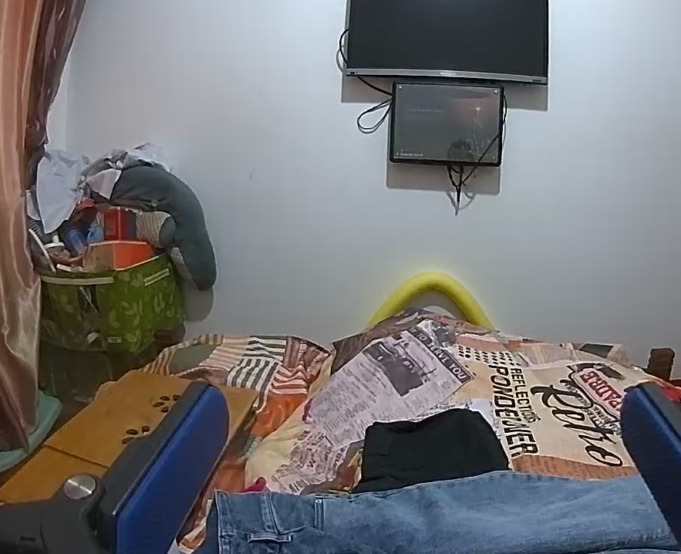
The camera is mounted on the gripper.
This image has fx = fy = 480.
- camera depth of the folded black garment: 0.68 metres
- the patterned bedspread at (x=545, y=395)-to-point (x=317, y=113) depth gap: 0.88 metres
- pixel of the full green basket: (x=114, y=295)
